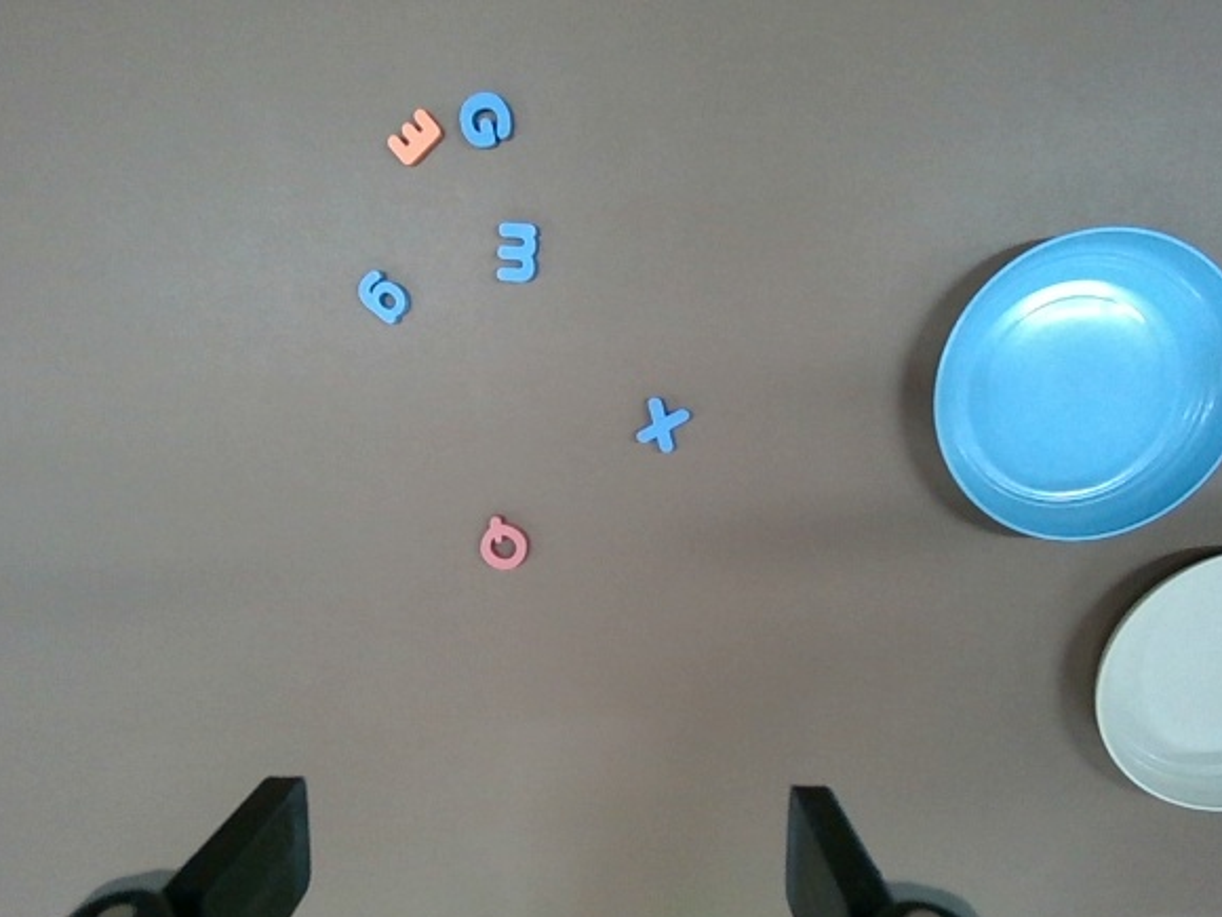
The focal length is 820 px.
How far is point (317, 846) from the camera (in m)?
0.658
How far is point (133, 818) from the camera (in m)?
0.661
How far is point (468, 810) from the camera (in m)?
0.643
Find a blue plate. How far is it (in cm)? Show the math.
Pixel: (1096, 367)
Edges: (1095, 230), (1095, 536)
Apparent span = 536 - 230 = 306 px
Physical span ≈ 19.6 cm
Distance = focal length × physical span / apparent span = 820 × 19.6 / 306 = 52.5 cm
